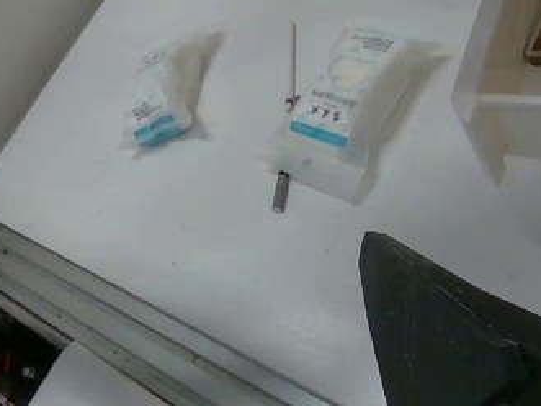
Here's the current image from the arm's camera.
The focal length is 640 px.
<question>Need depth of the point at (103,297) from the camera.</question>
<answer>approximately 65.8 cm</answer>
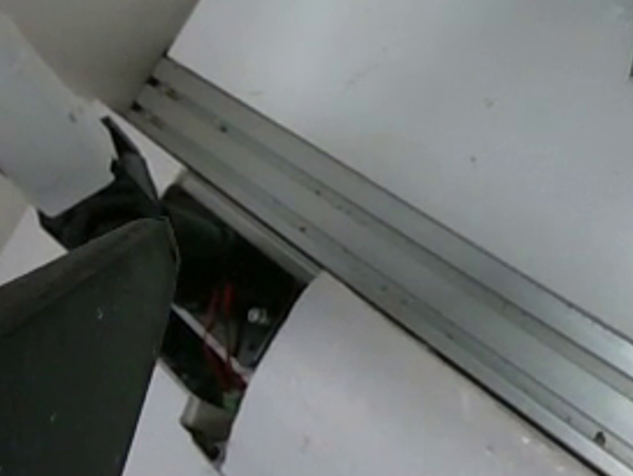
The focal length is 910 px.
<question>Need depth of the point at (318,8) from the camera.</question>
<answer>approximately 73.9 cm</answer>
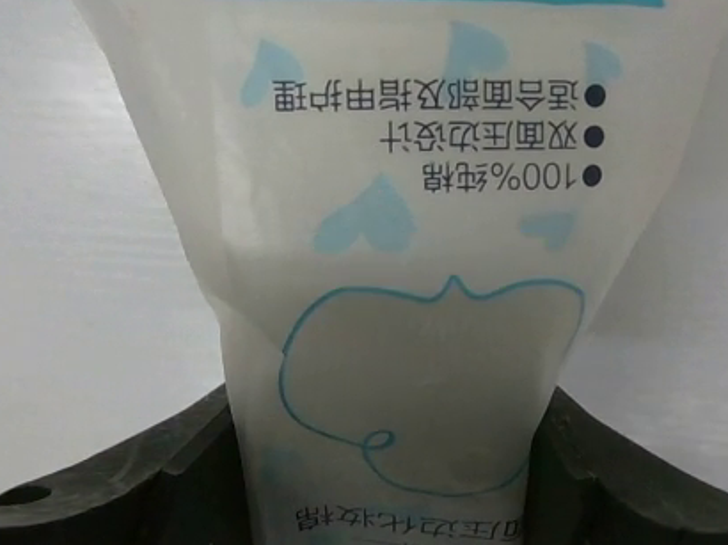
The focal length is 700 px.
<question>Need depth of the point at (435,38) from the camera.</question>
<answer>approximately 9.4 cm</answer>
